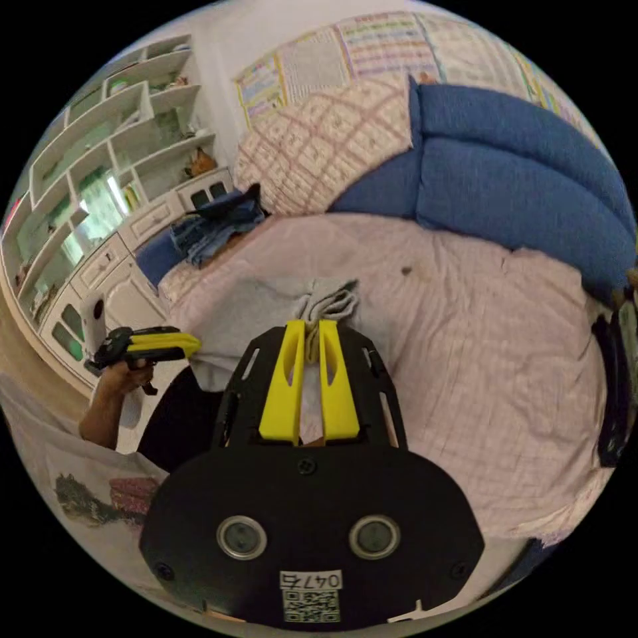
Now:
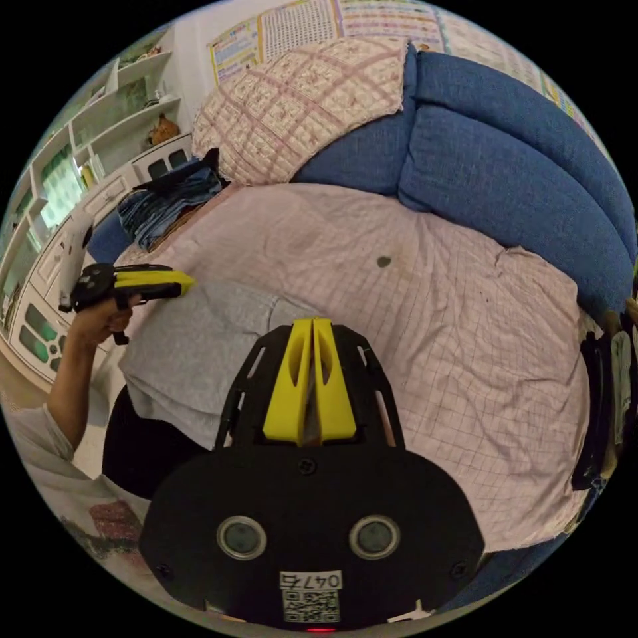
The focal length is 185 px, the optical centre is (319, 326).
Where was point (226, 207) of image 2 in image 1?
[271, 234]
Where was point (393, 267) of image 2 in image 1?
[414, 274]
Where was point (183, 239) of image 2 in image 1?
[235, 259]
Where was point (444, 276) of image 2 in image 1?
[456, 278]
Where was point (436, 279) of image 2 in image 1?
[449, 281]
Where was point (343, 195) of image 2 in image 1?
[370, 222]
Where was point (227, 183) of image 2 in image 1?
[269, 213]
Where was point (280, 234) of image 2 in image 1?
[323, 255]
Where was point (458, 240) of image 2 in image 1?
[468, 250]
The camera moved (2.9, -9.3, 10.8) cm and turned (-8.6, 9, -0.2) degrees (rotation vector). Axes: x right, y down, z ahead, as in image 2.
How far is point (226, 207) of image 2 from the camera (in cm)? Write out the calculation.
Match in image 1: (271, 234)
Lens distortion: too large to triangulate
Depth ≈ 71.7 cm
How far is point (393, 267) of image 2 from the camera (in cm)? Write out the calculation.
Match in image 1: (414, 274)
Lens distortion: too large to triangulate
Depth ≈ 42.5 cm
